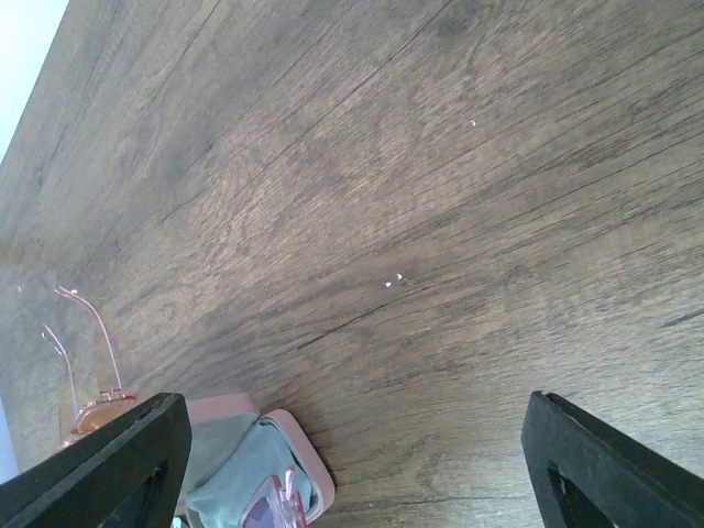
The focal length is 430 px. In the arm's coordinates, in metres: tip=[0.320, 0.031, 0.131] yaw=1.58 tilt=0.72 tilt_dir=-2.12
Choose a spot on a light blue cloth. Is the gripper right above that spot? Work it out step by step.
Light blue cloth: pixel (265, 455)
Spot straight below the gripper: (516, 324)
Offset right in the image ≈ -0.149 m
Offset up in the image ≈ -0.105 m
Image right, in the arm's axes = (cos(yaw), sin(yaw)) = (cos(1.58), sin(1.58)) = (-0.009, 1.000)
Image up, in the arm's axes = (-sin(yaw), cos(yaw)) = (-1.000, -0.009)
Move = offset right × image right + offset up × image up = -0.149 × (-0.009, 1.000) + (-0.105) × (-1.000, -0.009) = (0.106, -0.148) m
Target = tip + move = (0.320, 0.031) + (0.106, -0.148) = (0.426, -0.117) m
Distance to move = √(0.106² + (-0.148)²) = 0.182 m
Lined up (within 0.02 m)? 0.182 ≥ 0.02, so no
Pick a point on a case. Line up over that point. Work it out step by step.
Case: pixel (223, 420)
Spot straight below the gripper: (516, 324)
Offset right in the image ≈ -0.155 m
Offset up in the image ≈ -0.073 m
Image right, in the arm's axes = (cos(yaw), sin(yaw)) = (cos(1.58), sin(1.58)) = (-0.009, 1.000)
Image up, in the arm's axes = (-sin(yaw), cos(yaw)) = (-1.000, -0.009)
Move = offset right × image right + offset up × image up = -0.155 × (-0.009, 1.000) + (-0.073) × (-1.000, -0.009) = (0.074, -0.154) m
Target = tip + move = (0.320, 0.031) + (0.074, -0.154) = (0.394, -0.123) m
Distance to move = √(0.074² + (-0.154)²) = 0.171 m
Already lined up (within 0.02 m)? 0.171 ≥ 0.02, so no
